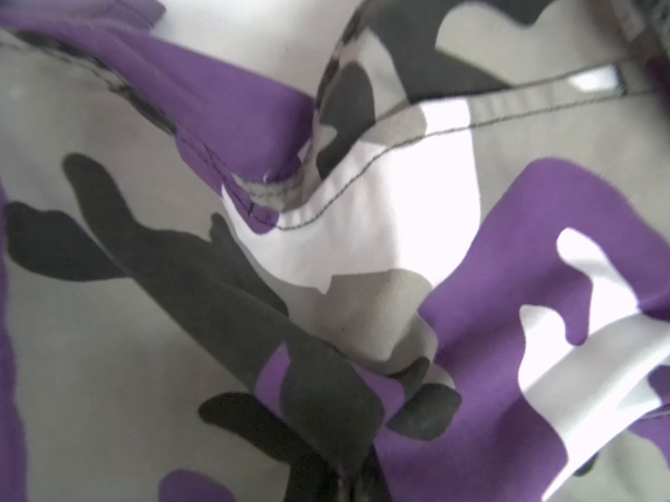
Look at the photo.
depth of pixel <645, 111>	10 cm
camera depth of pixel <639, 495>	12 cm
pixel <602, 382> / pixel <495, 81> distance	9 cm
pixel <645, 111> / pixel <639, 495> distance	12 cm
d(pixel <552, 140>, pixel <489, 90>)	2 cm
